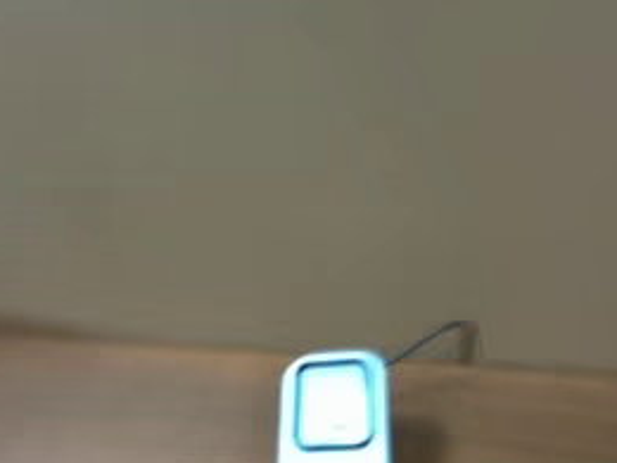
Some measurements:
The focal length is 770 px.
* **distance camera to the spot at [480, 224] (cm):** 68.4
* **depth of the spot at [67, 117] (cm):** 73.1
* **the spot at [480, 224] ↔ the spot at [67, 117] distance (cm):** 39.9
